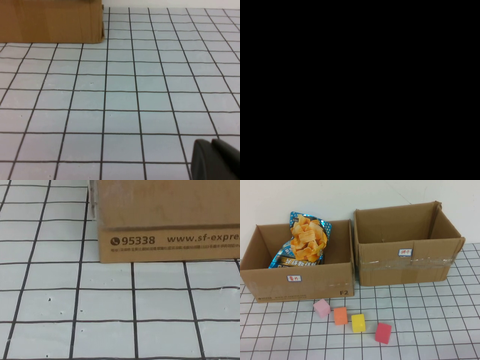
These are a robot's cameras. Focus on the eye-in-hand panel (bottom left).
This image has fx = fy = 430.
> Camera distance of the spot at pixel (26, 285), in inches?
Relative to the camera, the spot at pixel (26, 285) sits at a depth of 15.1 in.
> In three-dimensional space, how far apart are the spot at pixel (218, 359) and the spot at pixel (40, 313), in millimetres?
The distance of the spot at pixel (218, 359) from the spot at pixel (40, 313) is about 147 mm.
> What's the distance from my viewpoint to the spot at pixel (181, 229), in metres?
Seen from the camera, the spot at pixel (181, 229) lies at a depth of 0.383 m.
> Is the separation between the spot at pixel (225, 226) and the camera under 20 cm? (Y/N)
N
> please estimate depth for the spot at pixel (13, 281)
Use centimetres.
The distance between the lens and the spot at pixel (13, 281) is 39.0 cm.
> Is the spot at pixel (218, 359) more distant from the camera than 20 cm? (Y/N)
Y
